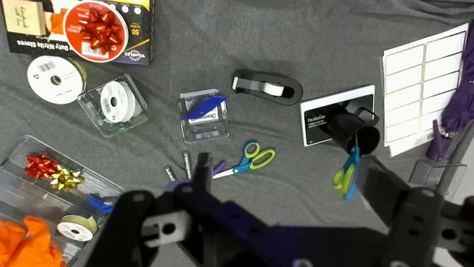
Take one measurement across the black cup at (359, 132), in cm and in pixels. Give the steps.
Actual size ≈ 11.8 cm
Opposite edges: (341, 113), (375, 148)
Apparent size = √((375 − 341)² + (148 − 113)²) = 49 px
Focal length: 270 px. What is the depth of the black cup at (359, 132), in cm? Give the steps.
Distance from the camera = focal length × actual size / apparent size = 270 × 11.8 / 49 = 65.0 cm
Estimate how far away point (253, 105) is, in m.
0.678
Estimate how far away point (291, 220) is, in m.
0.865
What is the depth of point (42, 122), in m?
0.609
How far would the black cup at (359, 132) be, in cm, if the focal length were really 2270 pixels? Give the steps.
Distance from the camera = focal length × actual size / apparent size = 2270 × 11.8 / 49 = 546.7 cm
